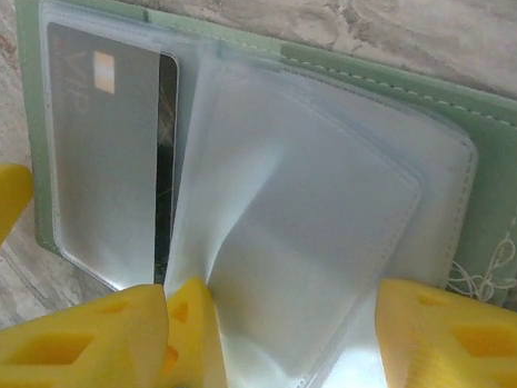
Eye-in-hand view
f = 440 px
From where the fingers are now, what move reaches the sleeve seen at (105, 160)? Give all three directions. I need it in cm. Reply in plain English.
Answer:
5.6 cm to the left, 0.3 cm up and 6.0 cm forward in the hand's frame.
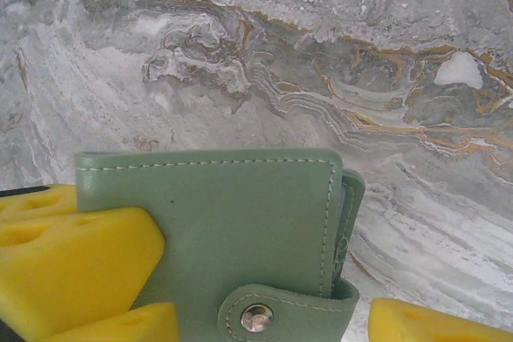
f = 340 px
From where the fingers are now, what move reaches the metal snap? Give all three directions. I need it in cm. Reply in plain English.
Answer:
0.5 cm to the left, 0.7 cm down and 0.7 cm forward in the hand's frame.
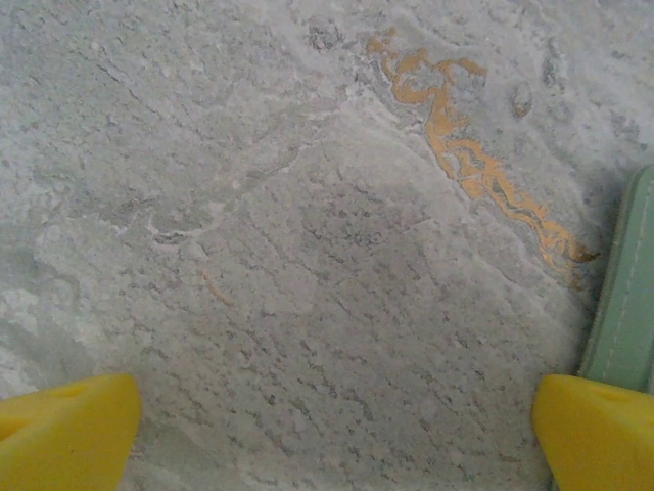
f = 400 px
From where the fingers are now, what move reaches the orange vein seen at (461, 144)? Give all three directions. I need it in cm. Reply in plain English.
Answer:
2.8 cm to the right, 5.3 cm up and 2.4 cm forward in the hand's frame.
